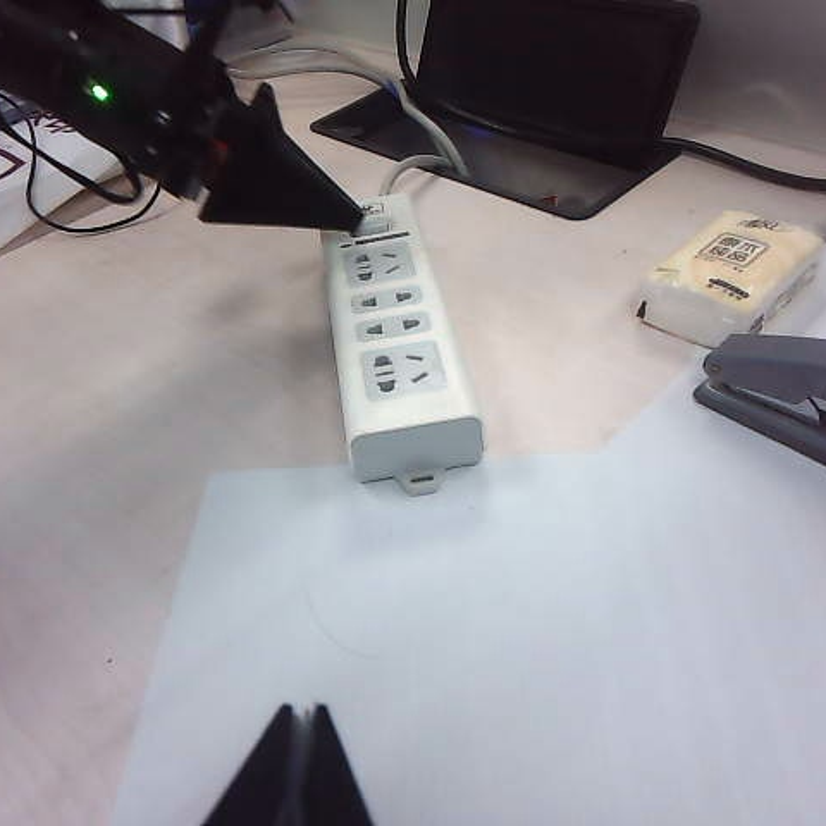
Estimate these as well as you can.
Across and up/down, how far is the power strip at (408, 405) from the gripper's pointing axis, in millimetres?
right: 18 mm / down: 84 mm
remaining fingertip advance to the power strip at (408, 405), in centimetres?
roughly 21.3 cm
